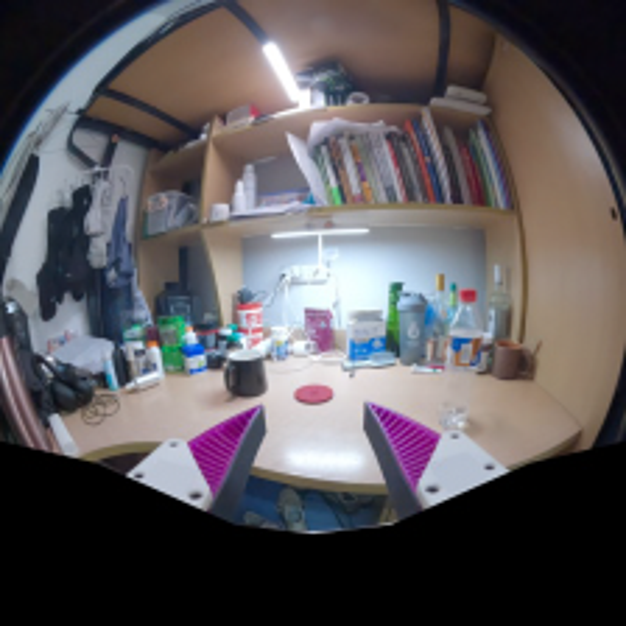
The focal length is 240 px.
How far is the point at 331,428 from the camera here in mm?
424

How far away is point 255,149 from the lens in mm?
796

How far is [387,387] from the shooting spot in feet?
1.935

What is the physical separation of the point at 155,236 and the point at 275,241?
0.546 m

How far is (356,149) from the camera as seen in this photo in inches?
24.32

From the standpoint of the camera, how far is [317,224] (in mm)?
715

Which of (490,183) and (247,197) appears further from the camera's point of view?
(247,197)

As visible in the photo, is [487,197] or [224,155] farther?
[224,155]

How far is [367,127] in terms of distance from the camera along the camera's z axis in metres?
0.566

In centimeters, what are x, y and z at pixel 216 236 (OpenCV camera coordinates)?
(-35.6, -27.4, 80.8)

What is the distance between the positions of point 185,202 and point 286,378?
0.766m

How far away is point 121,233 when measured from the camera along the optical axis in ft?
2.046

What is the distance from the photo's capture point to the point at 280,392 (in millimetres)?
584

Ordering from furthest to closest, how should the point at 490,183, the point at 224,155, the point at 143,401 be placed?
the point at 224,155, the point at 490,183, the point at 143,401

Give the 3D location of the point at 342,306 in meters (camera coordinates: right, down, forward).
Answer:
(0.122, -0.025, 1.069)

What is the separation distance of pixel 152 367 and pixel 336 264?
826 mm

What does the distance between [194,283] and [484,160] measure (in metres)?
1.425

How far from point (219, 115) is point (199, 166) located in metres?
0.272

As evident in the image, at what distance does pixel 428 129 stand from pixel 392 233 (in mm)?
503

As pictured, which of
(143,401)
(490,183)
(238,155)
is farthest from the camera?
(238,155)

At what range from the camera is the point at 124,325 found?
68.9 centimetres

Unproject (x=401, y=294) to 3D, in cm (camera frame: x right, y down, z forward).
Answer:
(27.6, -5.4, 74.5)

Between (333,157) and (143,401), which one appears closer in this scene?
(143,401)
